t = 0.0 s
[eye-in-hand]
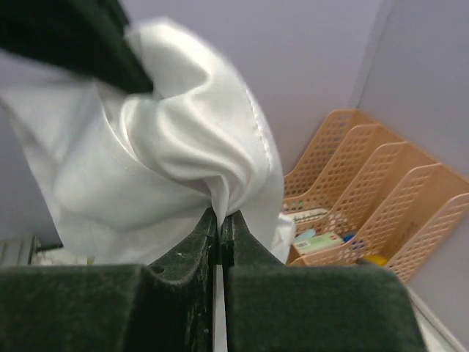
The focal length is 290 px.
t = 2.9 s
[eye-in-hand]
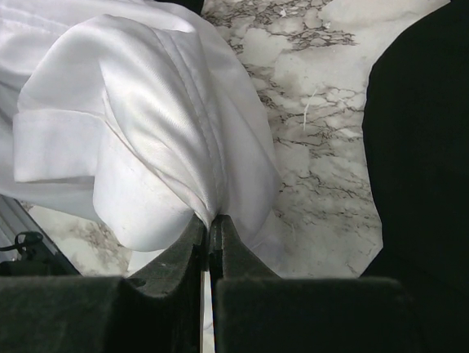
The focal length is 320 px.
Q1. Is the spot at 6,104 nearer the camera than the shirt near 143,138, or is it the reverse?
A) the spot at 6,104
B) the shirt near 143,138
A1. B

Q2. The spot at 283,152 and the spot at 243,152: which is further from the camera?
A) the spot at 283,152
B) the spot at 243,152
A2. A

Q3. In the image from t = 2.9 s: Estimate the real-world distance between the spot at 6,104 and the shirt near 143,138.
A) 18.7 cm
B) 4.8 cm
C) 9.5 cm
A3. A

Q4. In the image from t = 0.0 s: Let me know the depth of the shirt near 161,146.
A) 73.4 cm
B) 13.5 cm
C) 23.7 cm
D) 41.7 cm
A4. B

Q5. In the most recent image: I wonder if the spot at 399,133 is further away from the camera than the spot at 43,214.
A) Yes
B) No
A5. B

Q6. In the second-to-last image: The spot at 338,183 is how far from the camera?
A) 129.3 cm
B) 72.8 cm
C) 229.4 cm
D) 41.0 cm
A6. B

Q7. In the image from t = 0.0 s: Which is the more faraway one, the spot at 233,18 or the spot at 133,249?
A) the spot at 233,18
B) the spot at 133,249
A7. A

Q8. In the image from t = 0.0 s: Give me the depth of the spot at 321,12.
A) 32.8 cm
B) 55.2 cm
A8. B

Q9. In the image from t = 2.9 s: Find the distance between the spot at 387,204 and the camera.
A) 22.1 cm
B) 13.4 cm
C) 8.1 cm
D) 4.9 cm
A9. A

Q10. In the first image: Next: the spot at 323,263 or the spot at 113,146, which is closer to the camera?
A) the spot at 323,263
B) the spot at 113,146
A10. B

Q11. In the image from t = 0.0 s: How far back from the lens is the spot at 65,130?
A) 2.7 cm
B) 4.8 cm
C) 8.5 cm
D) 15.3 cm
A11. D

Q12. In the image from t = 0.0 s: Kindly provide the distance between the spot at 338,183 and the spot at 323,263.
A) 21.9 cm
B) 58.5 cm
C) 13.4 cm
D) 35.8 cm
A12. A

